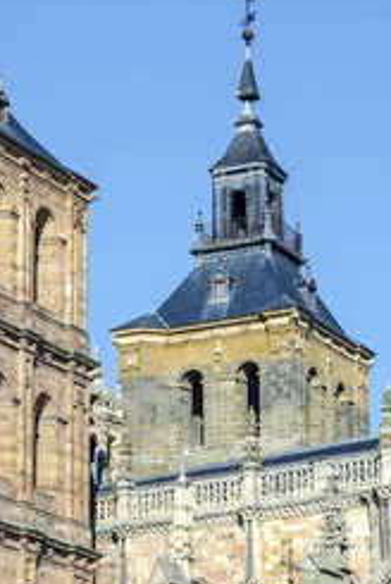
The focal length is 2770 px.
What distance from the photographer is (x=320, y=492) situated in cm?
6710

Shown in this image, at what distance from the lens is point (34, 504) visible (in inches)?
2547

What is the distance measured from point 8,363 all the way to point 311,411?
15.4 m

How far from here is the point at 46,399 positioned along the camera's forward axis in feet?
218

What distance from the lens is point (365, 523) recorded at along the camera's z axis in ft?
216

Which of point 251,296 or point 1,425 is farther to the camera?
point 251,296

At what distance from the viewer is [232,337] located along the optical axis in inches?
3117

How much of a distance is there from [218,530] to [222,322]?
11.2m

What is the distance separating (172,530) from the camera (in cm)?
6898

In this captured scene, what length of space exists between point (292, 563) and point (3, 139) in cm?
1249

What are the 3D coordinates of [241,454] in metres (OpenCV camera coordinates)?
(1.26, 4.39, 75.01)

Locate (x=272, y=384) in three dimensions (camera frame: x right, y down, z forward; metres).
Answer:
(2.17, 2.60, 77.59)

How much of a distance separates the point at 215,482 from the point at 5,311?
28.1ft

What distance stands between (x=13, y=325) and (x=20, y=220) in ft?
8.86

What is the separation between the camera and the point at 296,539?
6767 cm

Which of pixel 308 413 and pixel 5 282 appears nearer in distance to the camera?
pixel 5 282

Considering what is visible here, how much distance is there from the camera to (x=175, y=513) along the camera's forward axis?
69.3 m

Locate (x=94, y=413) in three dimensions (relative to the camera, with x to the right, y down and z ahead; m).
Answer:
(-2.88, 3.46, 78.70)

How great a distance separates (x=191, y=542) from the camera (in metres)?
69.2

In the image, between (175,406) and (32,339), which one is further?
(175,406)

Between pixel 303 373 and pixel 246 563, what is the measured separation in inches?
423
